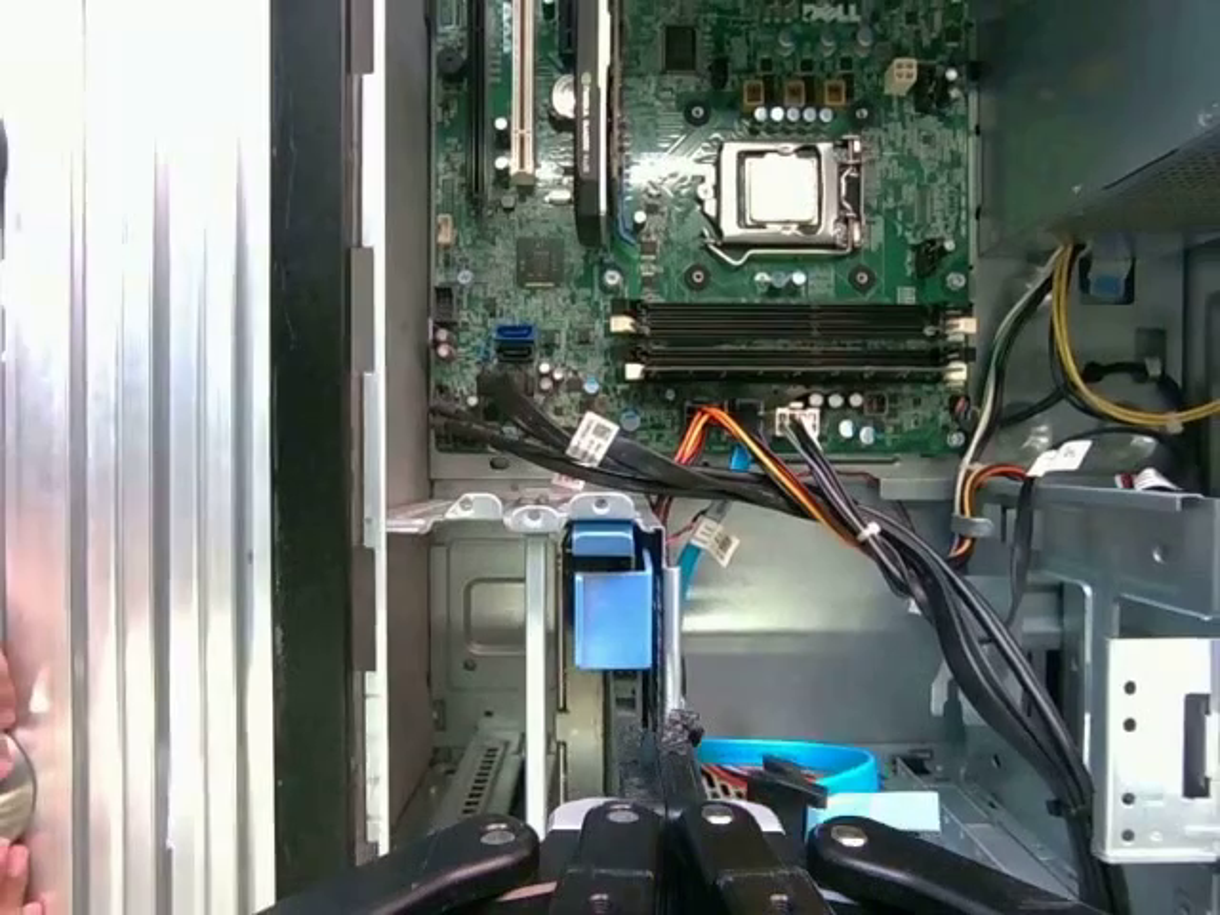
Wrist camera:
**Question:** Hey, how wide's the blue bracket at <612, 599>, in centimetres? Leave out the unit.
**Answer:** 2.2

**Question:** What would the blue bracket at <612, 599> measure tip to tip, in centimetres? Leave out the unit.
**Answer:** 4.0

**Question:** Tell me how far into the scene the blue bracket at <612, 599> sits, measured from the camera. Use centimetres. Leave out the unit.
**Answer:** 20.5

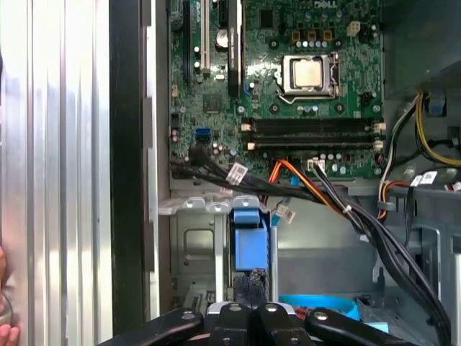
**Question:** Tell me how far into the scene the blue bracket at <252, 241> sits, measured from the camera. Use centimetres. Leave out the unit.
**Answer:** 18.8

